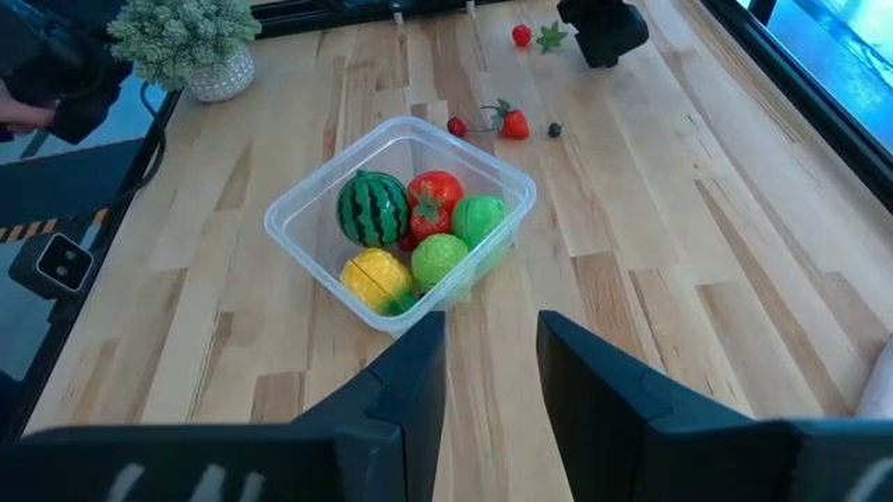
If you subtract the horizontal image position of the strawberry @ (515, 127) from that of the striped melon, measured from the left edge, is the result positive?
No
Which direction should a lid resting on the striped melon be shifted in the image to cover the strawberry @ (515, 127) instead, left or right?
Right
